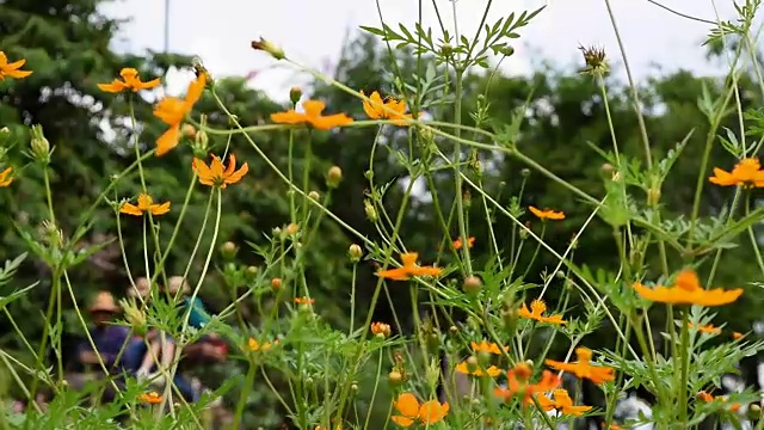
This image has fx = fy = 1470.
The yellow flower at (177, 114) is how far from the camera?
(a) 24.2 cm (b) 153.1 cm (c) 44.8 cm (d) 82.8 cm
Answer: d
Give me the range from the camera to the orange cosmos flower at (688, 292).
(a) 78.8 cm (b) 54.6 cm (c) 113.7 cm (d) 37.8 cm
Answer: a
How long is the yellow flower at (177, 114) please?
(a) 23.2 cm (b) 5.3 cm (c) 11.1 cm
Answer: b
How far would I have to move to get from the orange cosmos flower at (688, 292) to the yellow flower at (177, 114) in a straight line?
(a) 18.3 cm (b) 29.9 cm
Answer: b
